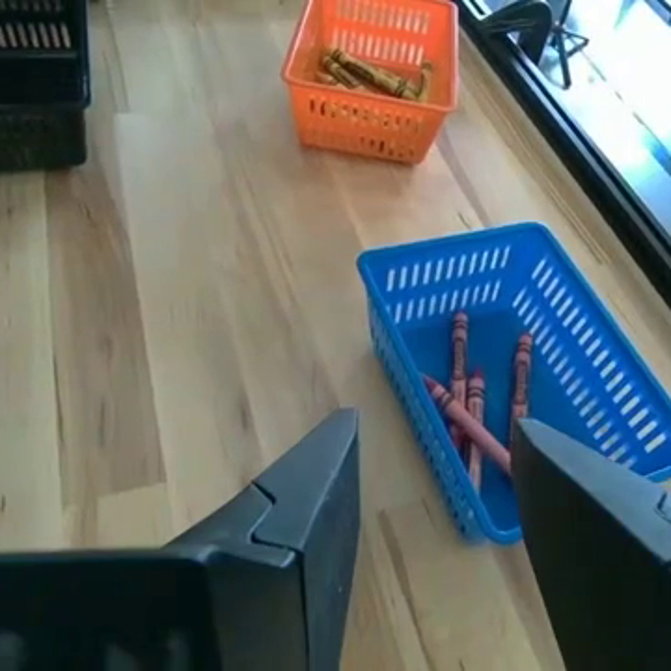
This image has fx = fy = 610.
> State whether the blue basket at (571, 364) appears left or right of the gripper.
Right!
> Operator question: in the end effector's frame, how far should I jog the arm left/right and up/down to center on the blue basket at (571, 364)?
8.3 cm to the right, 7.4 cm down
